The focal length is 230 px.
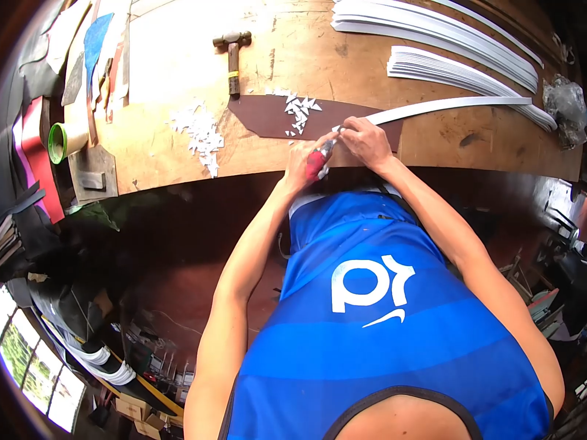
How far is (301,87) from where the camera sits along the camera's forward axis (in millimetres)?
443

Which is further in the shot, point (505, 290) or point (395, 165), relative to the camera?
point (395, 165)

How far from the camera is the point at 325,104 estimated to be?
456 millimetres

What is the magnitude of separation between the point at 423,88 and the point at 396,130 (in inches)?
5.55

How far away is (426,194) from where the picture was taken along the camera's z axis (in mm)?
340

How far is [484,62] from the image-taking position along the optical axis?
0.339 meters

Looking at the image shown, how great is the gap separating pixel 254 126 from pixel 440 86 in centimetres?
47.7

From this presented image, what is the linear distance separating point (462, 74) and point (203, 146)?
0.698 metres

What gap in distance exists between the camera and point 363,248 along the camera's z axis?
0.999 feet

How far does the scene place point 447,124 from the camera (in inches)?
17.57

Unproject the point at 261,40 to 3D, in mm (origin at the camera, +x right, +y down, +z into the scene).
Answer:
(-87, -406, 389)

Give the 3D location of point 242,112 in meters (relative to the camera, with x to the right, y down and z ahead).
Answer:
(-0.122, -0.244, 0.469)

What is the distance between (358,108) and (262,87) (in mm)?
224

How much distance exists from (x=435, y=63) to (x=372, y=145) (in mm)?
313

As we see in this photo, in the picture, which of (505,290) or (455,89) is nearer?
(505,290)

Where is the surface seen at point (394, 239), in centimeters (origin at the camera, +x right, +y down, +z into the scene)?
(14.8, 2.9, 31.0)

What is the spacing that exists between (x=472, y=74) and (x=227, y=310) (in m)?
0.776

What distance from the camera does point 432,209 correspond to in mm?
322

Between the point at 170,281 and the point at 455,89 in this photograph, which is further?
the point at 170,281

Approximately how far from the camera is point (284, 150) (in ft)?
1.651

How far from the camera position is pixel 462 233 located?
276 millimetres

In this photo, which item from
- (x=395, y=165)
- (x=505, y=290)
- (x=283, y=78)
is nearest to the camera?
(x=505, y=290)

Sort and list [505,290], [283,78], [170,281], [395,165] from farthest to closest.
[170,281], [283,78], [395,165], [505,290]
